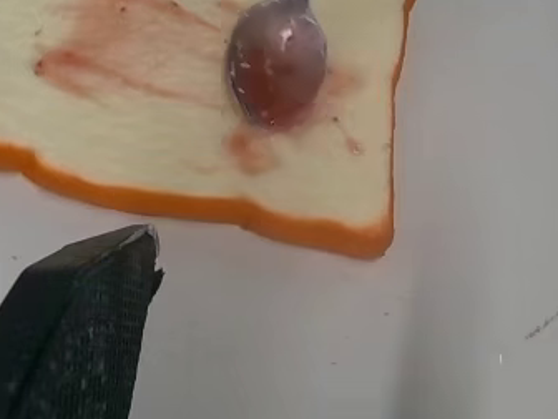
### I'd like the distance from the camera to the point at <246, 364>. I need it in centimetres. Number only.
17

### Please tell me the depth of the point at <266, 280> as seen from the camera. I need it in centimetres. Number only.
18

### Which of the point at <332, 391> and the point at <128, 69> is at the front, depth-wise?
point at <332, 391>

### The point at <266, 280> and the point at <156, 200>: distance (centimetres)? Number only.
4

